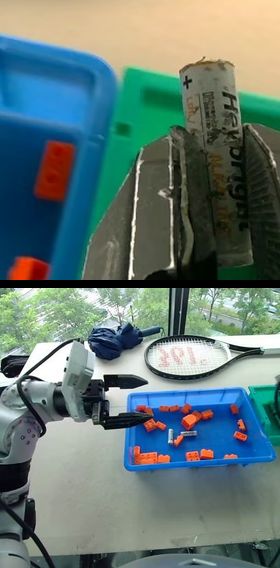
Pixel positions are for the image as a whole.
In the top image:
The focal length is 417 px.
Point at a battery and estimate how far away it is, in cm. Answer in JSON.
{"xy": [210, 152], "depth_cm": 9.3}
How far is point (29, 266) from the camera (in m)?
0.175
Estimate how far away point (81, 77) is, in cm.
19.4
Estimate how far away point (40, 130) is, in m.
0.222
